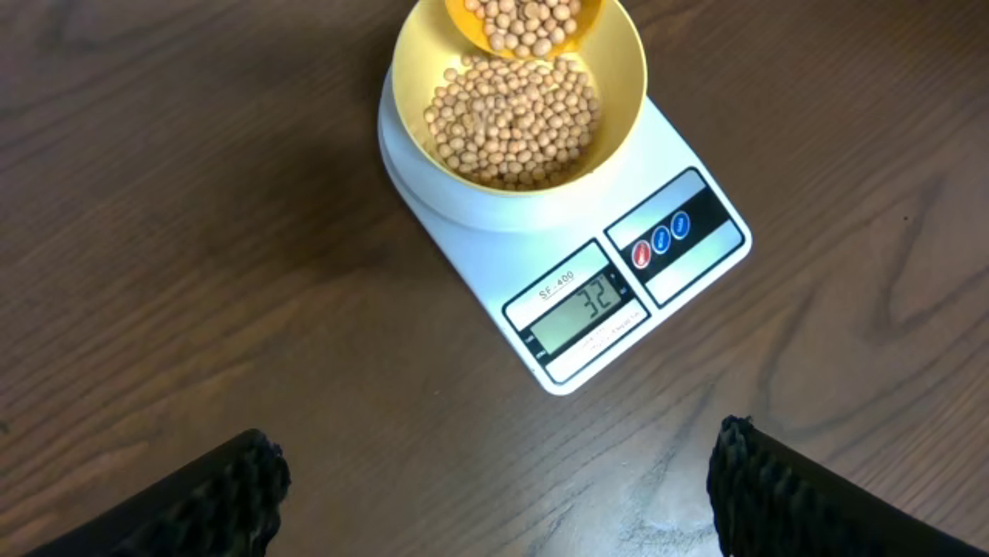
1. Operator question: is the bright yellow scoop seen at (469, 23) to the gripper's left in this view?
yep
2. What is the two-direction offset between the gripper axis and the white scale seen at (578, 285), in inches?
Go 1.8 inches right and 2.2 inches down.
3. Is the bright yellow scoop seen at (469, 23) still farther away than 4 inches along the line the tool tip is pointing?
yep
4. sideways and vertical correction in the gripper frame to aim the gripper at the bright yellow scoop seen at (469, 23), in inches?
Move 0.5 inches left and 3.0 inches up.
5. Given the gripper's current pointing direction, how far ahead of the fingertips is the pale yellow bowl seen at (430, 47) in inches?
Around 8.0 inches forward.
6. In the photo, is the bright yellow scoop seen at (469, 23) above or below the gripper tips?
In the photo, the bright yellow scoop seen at (469, 23) is above the gripper tips.
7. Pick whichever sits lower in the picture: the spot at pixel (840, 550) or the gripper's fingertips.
The spot at pixel (840, 550) is lower in the picture.
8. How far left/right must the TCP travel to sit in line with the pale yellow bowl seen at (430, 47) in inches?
1.3 inches left.
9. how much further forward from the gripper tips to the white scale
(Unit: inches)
The white scale: 7.2 inches.
